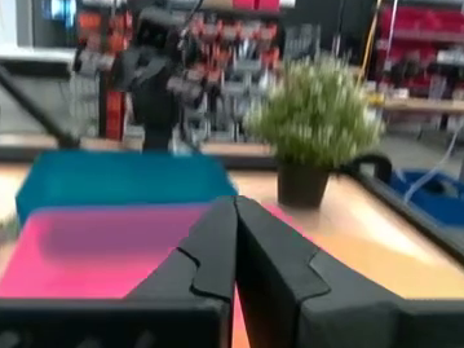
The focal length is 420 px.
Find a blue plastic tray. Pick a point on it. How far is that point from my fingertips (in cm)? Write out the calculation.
Where the fingertips would meet: at (231, 211), depth ≈ 10.9 cm
Blue plastic tray: at (75, 177), depth ≈ 60.4 cm
Forward = object depth - fingertip depth = 60.4 - 10.9 = 49.5 cm
Right of the fingertips ≈ -17.7 cm
Down from the fingertips ≈ 3.6 cm
Total distance = √(forward² + right² + down²) = √(49.5² + (-17.7)² + 3.6²) = 52.7 cm
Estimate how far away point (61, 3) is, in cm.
401.2
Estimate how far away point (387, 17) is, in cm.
356.6
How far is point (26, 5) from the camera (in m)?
3.989
